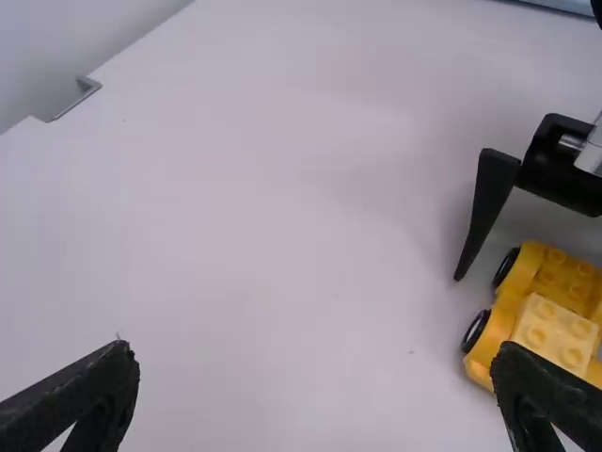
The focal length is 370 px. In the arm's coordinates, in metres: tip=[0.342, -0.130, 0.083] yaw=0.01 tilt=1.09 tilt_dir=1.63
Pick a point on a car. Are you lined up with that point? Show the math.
Car: at (508, 330)
Going straight down, the gripper lands at: (335, 429)
Gap right in the picture ≈ 0.088 m
Gap up in the picture ≈ 0.037 m
Picture right, in the arm's axes = (cos(yaw), sin(yaw)) = (cos(0.01), sin(0.01)) = (1.000, 0.010)
Picture up, in the arm's axes = (-sin(yaw), cos(yaw)) = (-0.010, 1.000)
Move = gap right · picture right + gap up · picture up = 0.088 · (1.000, 0.010) + 0.037 · (-0.010, 1.000) = (0.088, 0.038) m
New position = tip + move = (0.342, -0.130) + (0.088, 0.038) = (0.430, -0.092) m
Distance to move = √(0.088² + 0.038²) = 0.096 m
Lined up (within 0.02 m)? 0.096 ≥ 0.02, so no
